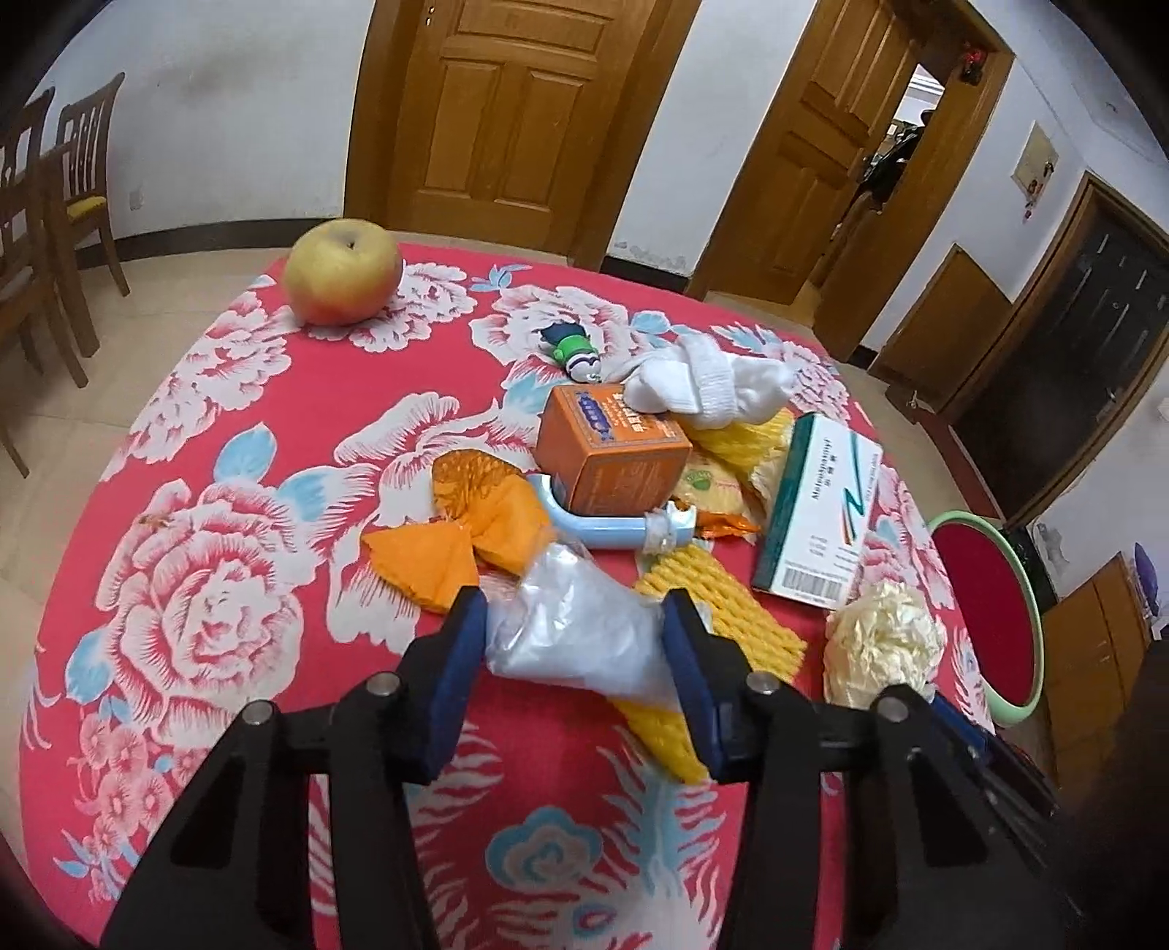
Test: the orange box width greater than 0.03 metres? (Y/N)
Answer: Y.
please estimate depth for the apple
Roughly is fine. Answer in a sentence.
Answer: The camera is 0.20 metres from the apple.
